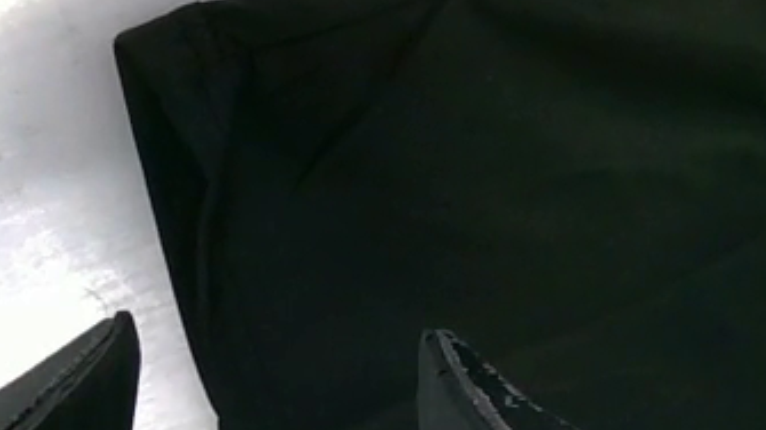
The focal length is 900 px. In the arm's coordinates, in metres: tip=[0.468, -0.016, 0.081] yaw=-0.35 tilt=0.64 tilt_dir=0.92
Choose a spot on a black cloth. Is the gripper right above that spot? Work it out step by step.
Black cloth: pixel (689, 131)
Going straight down, the gripper lands at: (230, 238)
Offset right in the image ≈ 0.117 m
Offset up in the image ≈ 0.023 m
Image right, in the arm's axes = (cos(yaw), sin(yaw)) = (cos(-0.35), sin(-0.35)) = (0.939, -0.343)
Image up, in the arm's axes = (-sin(yaw), cos(yaw)) = (0.343, 0.939)
Move = offset right × image right + offset up × image up = 0.117 × (0.939, -0.343) + 0.023 × (0.343, 0.939) = (0.118, -0.019) m
Target = tip + move = (0.468, -0.016) + (0.118, -0.019) = (0.586, -0.035) m
Distance to move = √(0.118² + (-0.019)²) = 0.120 m
Lined up (within 0.02 m)? 0.120 ≥ 0.02, so no
